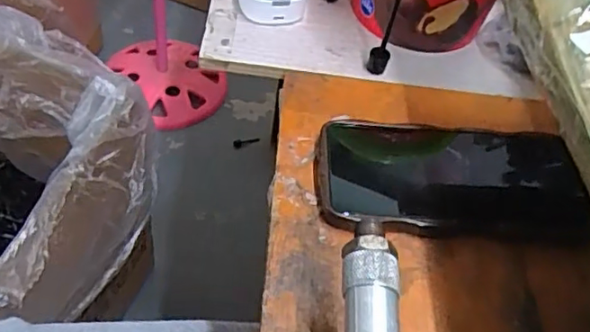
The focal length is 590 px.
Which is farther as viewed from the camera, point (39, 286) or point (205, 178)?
point (205, 178)

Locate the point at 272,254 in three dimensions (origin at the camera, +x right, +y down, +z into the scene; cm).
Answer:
(-1.4, 5.0, 33.0)

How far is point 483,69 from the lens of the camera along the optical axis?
46.5cm

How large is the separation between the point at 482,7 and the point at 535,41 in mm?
184

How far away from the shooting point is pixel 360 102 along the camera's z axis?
0.411 metres

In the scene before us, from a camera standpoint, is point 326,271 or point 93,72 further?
point 93,72

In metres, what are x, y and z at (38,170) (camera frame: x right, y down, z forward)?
(-0.389, 0.007, 0.862)

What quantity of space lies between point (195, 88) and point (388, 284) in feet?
3.893

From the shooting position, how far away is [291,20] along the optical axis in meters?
0.463

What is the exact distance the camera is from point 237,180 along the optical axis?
133.0cm

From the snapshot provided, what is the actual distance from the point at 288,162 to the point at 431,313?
12.3cm

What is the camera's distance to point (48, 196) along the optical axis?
24.27 inches

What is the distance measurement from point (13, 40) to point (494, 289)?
0.666 meters

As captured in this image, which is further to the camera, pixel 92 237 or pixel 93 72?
pixel 93 72

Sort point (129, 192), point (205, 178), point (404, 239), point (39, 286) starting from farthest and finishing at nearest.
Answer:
1. point (205, 178)
2. point (129, 192)
3. point (39, 286)
4. point (404, 239)

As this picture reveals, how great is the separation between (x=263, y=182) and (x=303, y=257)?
0.996 metres

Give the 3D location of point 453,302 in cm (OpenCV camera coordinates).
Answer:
(8.6, 7.5, 32.9)

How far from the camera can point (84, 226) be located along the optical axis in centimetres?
62.8

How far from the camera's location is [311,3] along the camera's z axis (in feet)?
1.586

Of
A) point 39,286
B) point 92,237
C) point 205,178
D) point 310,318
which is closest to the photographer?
point 310,318

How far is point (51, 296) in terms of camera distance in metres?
0.578

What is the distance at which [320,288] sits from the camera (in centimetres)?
31.8

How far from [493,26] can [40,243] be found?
18.62 inches
